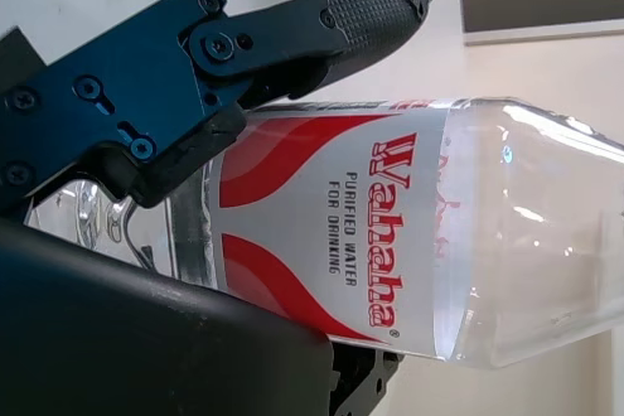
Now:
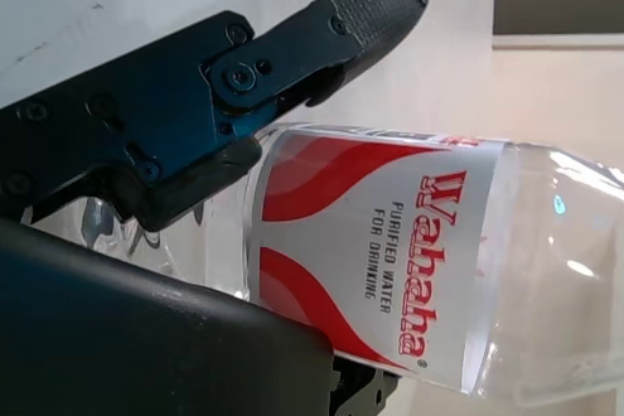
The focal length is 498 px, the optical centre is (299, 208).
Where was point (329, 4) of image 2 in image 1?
on the gripper
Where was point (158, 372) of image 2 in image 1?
on the gripper
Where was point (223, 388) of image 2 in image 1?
on the gripper
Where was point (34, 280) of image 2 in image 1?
on the gripper
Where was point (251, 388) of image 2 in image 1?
on the gripper
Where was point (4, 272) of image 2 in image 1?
on the gripper
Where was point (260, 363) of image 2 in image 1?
on the gripper
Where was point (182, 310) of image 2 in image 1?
on the gripper
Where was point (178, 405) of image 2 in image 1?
on the gripper
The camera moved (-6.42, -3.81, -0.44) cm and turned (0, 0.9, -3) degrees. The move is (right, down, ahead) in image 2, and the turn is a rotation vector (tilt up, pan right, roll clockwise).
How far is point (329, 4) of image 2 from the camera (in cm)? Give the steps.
In image 1: it moves with the camera, so can't triangulate
Depth by eye ~ 9.3 cm
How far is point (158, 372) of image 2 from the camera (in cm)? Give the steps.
In image 1: it moves with the camera, so can't triangulate
Depth by eye ~ 6.3 cm
